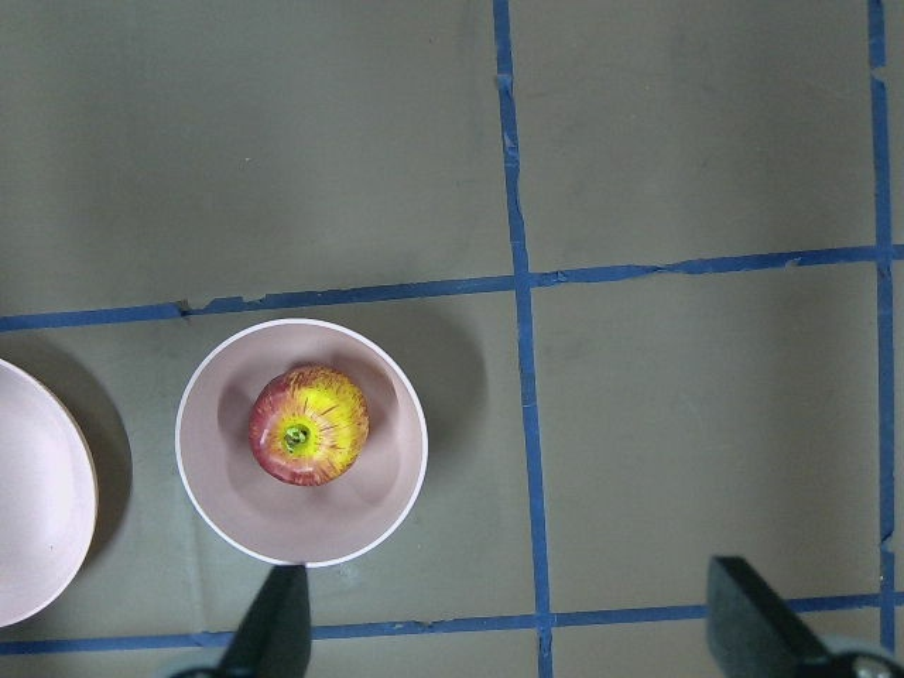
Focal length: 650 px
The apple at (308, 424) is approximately 0.07 m in width.
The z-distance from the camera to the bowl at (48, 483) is 0.46 m.
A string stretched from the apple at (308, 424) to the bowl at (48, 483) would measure 0.22 m.
